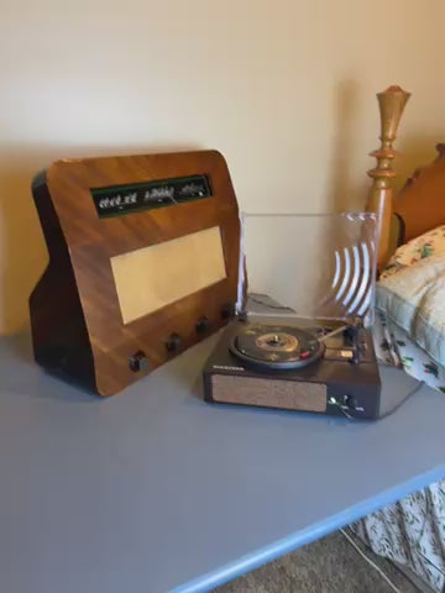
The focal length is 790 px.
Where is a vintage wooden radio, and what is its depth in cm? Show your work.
Pixel: (131, 262)
Edges: (72, 378), (190, 153)
Span in pixels = sqrt((190 - 72)^2 + (378 - 153)^2) = 254 px
Physical span ≈ 48.6 cm
Distance from the camera = focal length * physical span / span in pixels = 790 * 48.6 / 254 = 151.2 cm
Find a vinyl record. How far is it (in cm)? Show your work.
Pixel: (276, 346)
Edges: (231, 342), (323, 350)
Span in pixels = sqrt((323 - 231)^2 + (350 - 342)^2) = 92 px
Physical span ≈ 17.3 cm
Distance from the camera = focal length * physical span / span in pixels = 790 * 17.3 / 92 = 148.6 cm
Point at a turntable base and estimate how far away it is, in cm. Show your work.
Pixel: (297, 381)
Edges: (208, 360), (380, 382)
Span in pixels = sqrt((380 - 208)^2 + (382 - 360)^2) = 173 px
Physical span ≈ 31.2 cm
Distance from the camera = focal length * physical span / span in pixels = 790 * 31.2 / 173 = 142.5 cm
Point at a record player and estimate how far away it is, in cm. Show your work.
Pixel: (300, 316)
Edges: (286, 408), (320, 215)
Span in pixels = sqrt((320 - 286)^2 + (408 - 215)^2) = 196 px
Physical span ≈ 41.3 cm
Distance from the camera = focal length * physical span / span in pixels = 790 * 41.3 / 196 = 166.5 cm
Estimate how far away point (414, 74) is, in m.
2.152
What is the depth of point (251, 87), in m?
1.884
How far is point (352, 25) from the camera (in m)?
1.988
